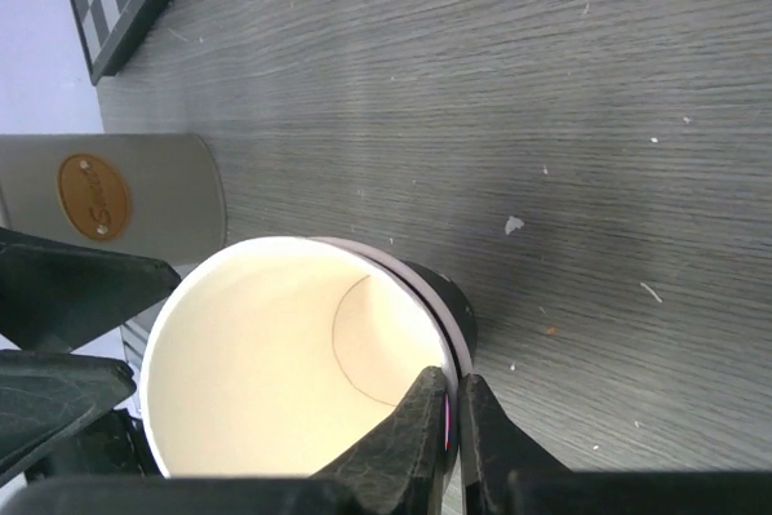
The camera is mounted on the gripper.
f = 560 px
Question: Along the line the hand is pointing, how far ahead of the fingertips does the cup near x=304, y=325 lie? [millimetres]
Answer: 39 mm

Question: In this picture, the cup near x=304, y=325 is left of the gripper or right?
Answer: left

